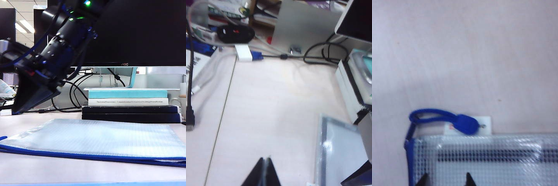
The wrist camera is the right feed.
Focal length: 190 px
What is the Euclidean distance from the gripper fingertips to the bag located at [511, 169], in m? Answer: Estimated at 0.073 m.
